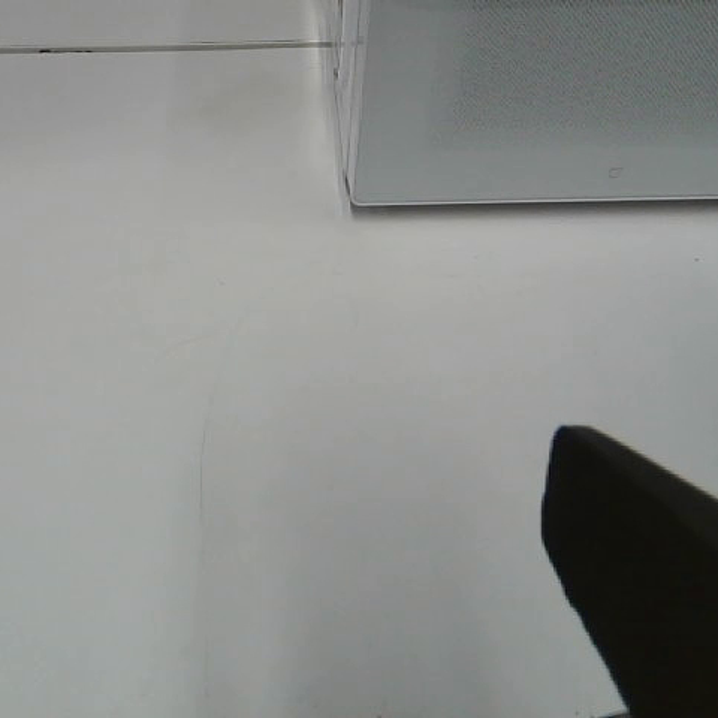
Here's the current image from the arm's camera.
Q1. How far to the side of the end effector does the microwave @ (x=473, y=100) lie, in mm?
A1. Right by 141 millimetres.

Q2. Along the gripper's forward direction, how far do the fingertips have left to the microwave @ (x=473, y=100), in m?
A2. 0.386 metres.

